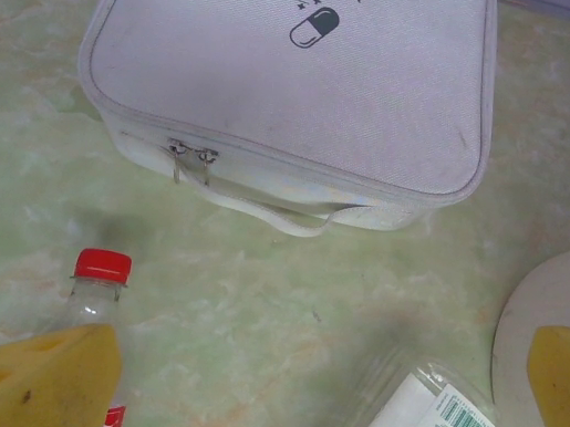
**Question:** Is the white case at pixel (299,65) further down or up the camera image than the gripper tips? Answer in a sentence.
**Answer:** In the camera image, the white case at pixel (299,65) appears further up.

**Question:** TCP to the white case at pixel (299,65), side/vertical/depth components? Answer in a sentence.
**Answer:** The white case is 1.6 cm left, 0.5 cm up and 20.3 cm forward.

